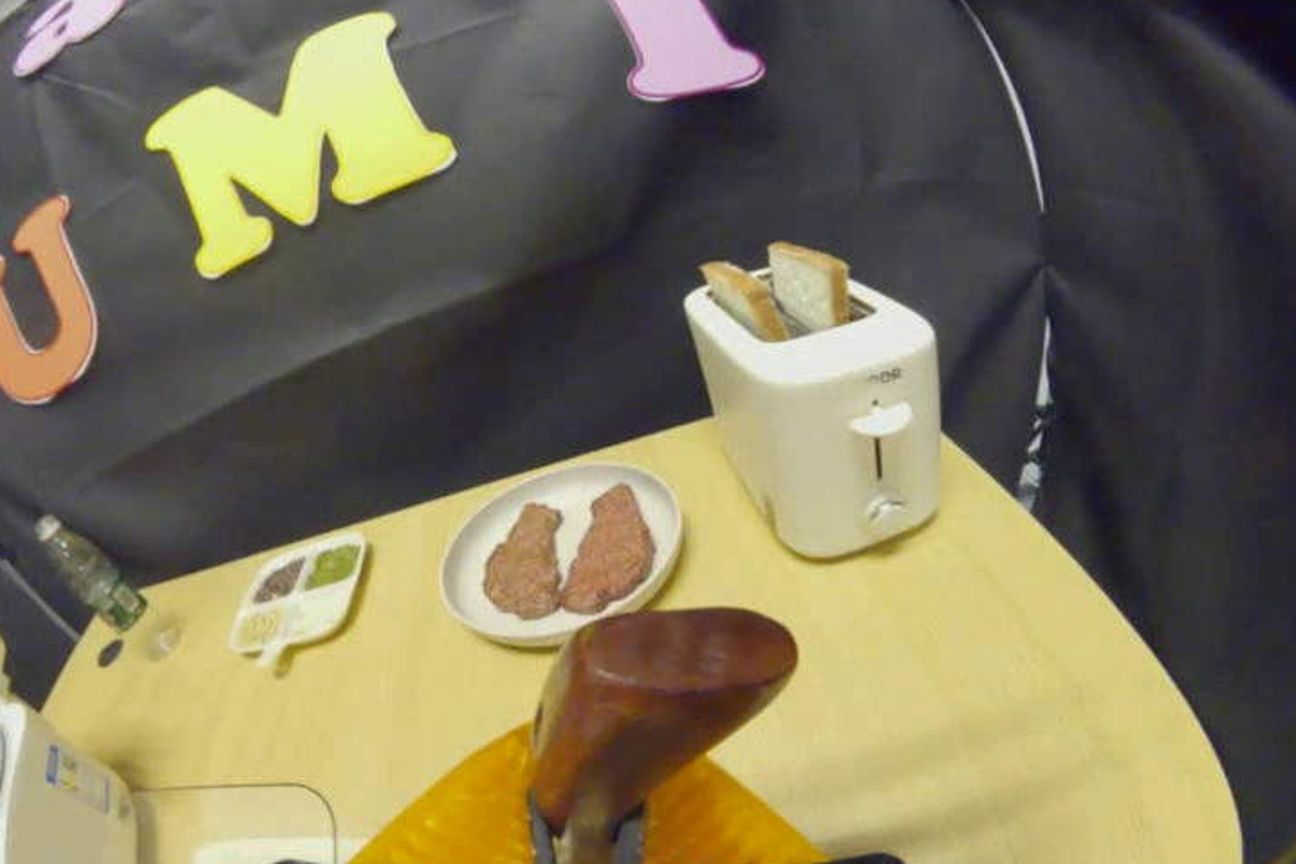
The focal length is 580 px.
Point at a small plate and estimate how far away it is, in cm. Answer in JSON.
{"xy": [560, 487], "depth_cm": 53.3}
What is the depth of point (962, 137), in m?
0.488
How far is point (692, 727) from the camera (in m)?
0.068
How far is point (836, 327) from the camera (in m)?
0.311
